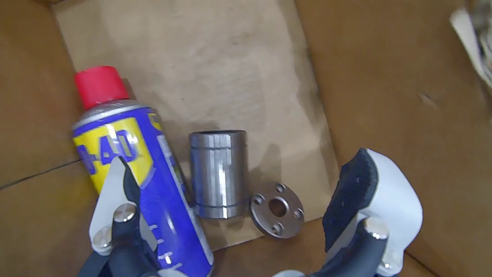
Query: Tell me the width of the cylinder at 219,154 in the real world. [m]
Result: Approximately 0.046 meters
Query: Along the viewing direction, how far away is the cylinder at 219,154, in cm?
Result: Approximately 16.6 centimeters
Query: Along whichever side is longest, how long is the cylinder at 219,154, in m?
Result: Approximately 0.070 meters
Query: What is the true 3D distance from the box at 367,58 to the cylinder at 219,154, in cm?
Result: Approximately 12.1 centimeters
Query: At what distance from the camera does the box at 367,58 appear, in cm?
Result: Approximately 13.1 centimeters
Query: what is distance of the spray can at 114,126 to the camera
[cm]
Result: Approximately 14.7 centimeters
